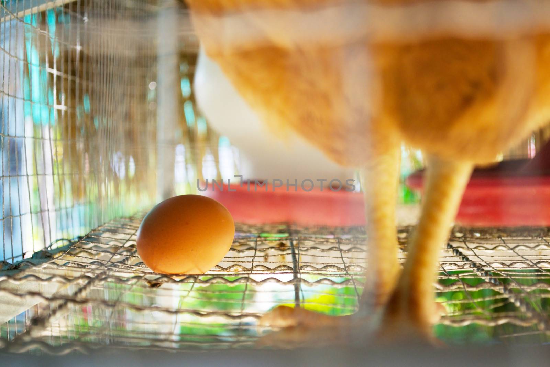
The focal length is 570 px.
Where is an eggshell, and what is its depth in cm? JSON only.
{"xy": [185, 235], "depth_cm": 32.1}
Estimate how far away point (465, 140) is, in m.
0.238
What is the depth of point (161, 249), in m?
0.317
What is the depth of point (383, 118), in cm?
23.7
